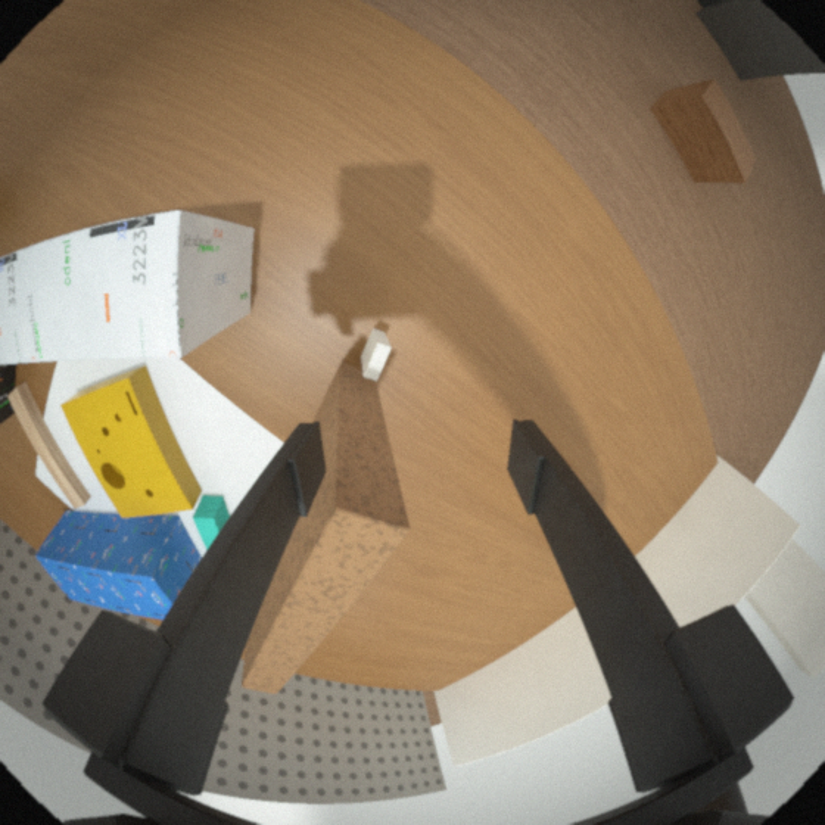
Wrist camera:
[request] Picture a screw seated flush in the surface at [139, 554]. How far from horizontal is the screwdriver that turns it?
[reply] About 0 degrees.
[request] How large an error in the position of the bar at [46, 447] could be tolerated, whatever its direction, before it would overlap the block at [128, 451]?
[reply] About 76 millimetres.
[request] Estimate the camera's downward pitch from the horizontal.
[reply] About 62 degrees.
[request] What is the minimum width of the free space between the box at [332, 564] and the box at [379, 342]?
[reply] About 10 millimetres.
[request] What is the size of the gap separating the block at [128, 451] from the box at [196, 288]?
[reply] About 46 millimetres.
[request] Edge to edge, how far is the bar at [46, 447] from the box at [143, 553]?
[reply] About 20 millimetres.
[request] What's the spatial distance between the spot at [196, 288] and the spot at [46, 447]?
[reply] About 348 millimetres.
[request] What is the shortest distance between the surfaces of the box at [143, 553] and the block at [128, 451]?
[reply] About 22 millimetres.
